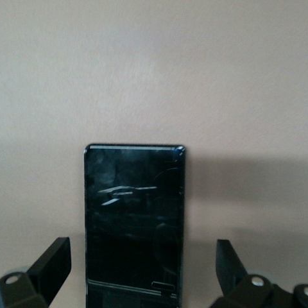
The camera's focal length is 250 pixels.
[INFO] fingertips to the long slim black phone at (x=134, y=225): 22 millimetres
